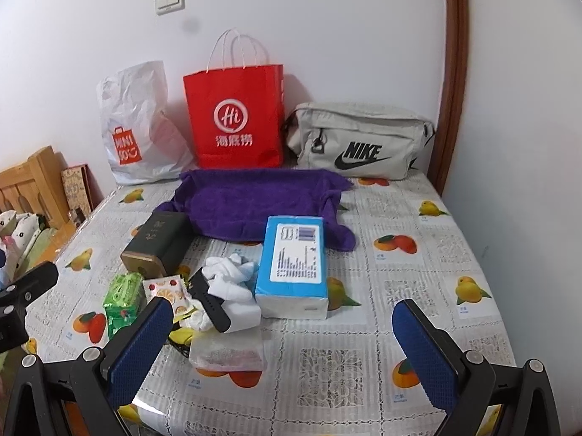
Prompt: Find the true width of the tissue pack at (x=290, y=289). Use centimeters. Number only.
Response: 8.7

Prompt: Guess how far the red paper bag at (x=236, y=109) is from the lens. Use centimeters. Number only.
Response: 57.0

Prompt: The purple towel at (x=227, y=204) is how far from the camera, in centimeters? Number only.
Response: 55.4

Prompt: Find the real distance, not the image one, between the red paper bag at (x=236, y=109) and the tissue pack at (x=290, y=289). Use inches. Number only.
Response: 18.0

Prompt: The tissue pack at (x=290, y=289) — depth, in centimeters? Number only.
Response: 30.8

